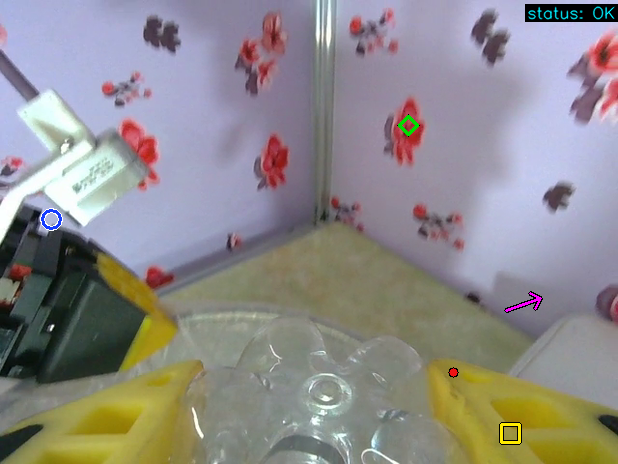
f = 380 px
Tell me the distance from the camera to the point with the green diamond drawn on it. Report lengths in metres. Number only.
0.653
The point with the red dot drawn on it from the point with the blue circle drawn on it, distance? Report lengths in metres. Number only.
0.653
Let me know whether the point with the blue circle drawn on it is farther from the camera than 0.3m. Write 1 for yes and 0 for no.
1
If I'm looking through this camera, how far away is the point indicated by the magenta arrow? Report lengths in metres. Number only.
0.563
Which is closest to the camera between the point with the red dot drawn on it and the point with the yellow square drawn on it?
point with the yellow square drawn on it
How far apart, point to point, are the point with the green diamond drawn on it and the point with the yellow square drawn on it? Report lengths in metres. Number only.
0.648
